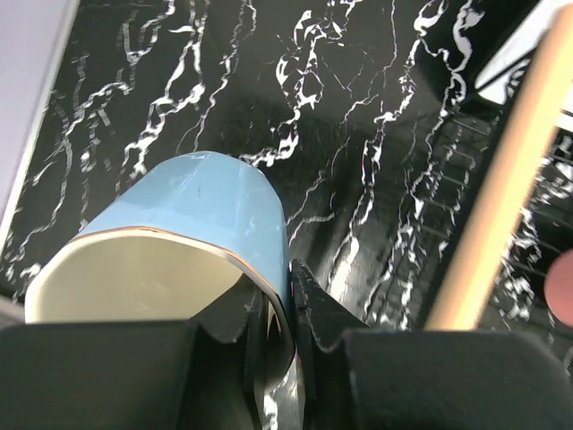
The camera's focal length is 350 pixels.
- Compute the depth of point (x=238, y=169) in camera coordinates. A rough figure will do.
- About 14 cm
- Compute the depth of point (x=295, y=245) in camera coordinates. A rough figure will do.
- About 36 cm
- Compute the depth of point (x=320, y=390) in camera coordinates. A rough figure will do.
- About 6 cm
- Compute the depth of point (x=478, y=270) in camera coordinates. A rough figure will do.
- About 16 cm
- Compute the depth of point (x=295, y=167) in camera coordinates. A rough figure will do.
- About 35 cm
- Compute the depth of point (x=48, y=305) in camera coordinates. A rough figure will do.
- About 11 cm
